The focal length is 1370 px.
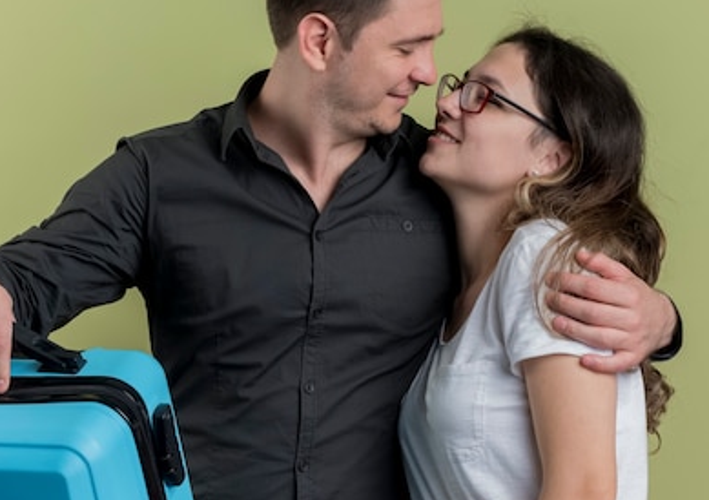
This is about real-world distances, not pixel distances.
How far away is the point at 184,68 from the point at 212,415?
2.27ft

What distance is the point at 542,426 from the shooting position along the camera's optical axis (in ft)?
4.98

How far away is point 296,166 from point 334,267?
5.9 inches

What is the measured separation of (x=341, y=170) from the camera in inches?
72.1

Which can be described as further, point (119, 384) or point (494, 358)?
point (494, 358)

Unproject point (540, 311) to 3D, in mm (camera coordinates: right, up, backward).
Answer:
(209, -68, -1543)

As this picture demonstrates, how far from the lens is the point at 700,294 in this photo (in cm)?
221

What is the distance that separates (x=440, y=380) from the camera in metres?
1.66

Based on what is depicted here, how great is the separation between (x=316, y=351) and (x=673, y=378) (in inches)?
29.2

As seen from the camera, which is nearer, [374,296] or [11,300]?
[11,300]

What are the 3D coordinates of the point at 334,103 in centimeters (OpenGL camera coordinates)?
(-3, 19, -179)

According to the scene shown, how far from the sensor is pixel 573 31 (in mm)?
2165

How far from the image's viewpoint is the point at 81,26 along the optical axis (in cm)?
226

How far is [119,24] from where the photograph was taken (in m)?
2.25

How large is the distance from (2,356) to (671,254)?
1.23 m

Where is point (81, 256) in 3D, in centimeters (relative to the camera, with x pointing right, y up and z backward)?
(-35, -1, -173)

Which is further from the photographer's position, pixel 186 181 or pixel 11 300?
pixel 186 181

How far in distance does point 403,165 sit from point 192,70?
1.73ft

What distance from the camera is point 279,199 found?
1799 millimetres

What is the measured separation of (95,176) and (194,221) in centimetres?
14

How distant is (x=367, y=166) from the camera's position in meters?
1.84
